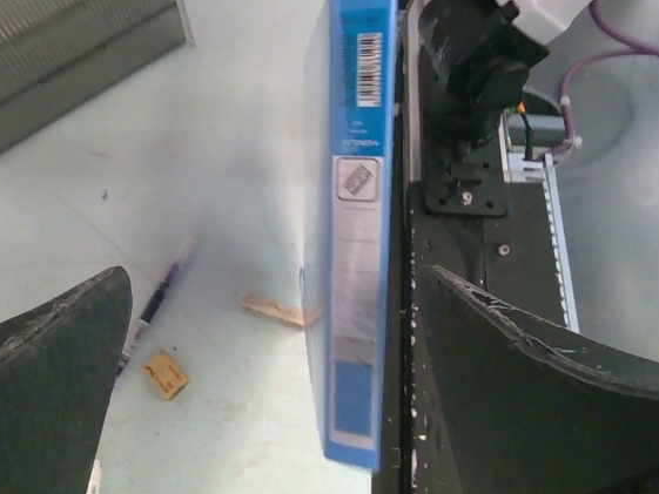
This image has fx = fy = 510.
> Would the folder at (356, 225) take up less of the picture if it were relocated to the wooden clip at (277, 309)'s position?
yes
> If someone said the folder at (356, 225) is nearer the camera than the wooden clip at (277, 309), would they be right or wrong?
right
